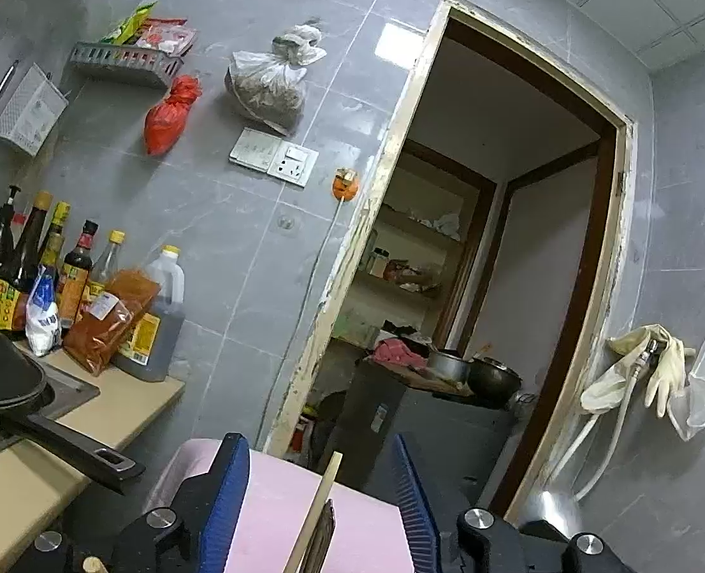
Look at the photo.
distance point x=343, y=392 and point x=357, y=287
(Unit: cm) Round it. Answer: around 65 centimeters
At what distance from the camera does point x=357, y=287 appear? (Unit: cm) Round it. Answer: around 218 centimeters
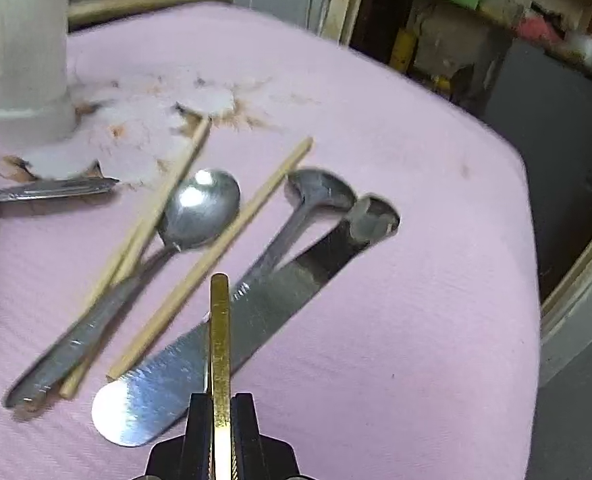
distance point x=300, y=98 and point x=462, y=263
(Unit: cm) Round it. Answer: around 19 centimeters
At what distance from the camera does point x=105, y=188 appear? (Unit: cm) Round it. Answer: around 18 centimeters
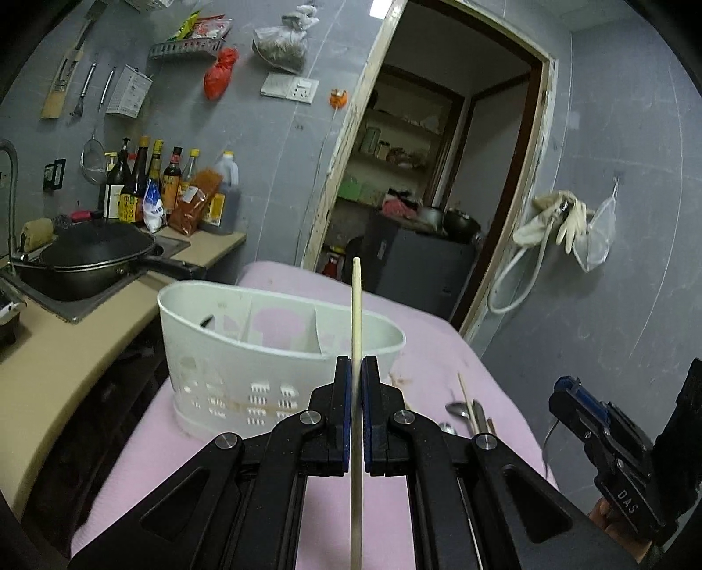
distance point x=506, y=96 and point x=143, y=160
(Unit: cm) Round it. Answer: around 194 centimeters
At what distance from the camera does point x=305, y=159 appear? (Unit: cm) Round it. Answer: around 75 centimeters
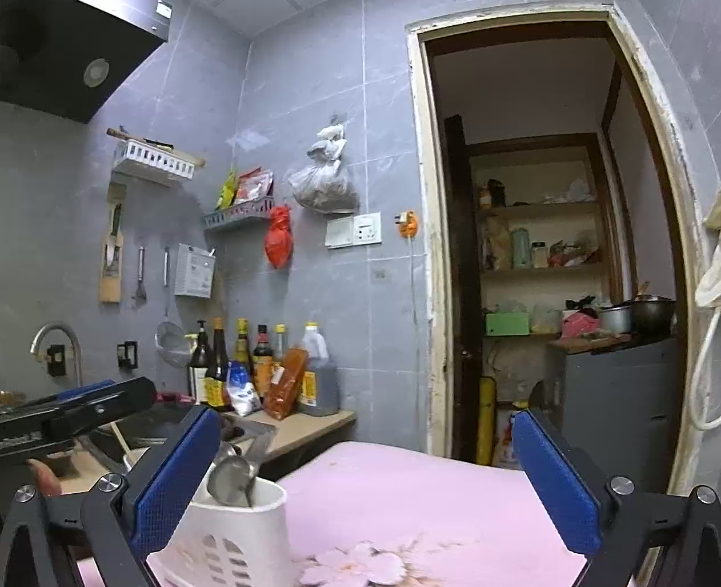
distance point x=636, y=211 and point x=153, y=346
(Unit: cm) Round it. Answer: around 212 centimeters
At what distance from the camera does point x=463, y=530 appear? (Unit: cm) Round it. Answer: around 34 centimeters
